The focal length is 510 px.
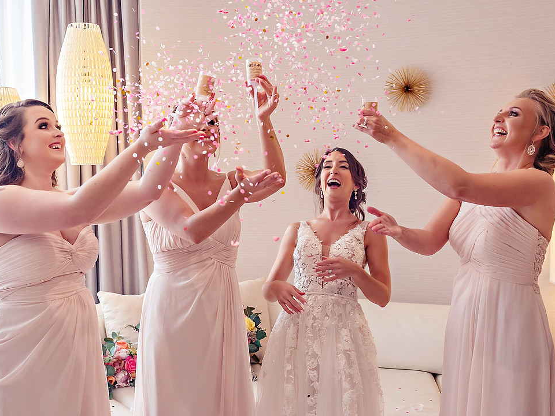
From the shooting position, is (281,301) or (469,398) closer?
(469,398)

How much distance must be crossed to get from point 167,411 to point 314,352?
624mm

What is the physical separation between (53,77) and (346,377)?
9.74ft

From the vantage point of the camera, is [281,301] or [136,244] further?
[136,244]

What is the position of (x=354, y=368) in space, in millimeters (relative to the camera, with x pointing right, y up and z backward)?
(308, -640, -2047)

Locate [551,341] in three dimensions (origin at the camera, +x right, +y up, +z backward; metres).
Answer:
(0.94, -0.46, -1.76)

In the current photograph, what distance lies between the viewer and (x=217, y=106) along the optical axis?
187 centimetres

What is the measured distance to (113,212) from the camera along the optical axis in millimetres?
1797

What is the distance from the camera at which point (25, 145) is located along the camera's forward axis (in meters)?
1.70

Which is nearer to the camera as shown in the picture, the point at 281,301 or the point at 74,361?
the point at 74,361

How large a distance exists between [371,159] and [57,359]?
242 cm

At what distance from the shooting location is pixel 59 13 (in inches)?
145

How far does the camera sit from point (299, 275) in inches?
91.5

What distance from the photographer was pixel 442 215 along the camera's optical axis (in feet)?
6.66

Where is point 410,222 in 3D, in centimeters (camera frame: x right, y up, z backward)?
(89, -9, -341)

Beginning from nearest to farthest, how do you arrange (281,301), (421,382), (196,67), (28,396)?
(28,396) → (281,301) → (421,382) → (196,67)

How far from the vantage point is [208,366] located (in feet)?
5.92

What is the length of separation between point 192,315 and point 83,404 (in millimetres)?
442

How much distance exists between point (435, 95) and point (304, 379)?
6.99ft

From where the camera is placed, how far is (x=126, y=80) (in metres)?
3.68

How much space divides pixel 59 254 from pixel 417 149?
1.18 m

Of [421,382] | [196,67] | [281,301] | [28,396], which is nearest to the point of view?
[28,396]

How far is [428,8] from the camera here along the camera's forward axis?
3.32 m
